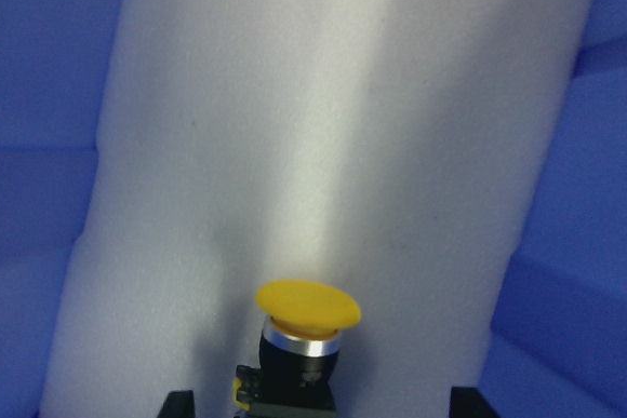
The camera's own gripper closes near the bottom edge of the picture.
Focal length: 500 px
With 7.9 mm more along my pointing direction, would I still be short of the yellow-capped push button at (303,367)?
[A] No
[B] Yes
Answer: B
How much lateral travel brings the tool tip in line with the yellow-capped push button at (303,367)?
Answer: 5 mm left
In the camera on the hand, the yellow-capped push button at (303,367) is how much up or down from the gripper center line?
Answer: 6 mm up
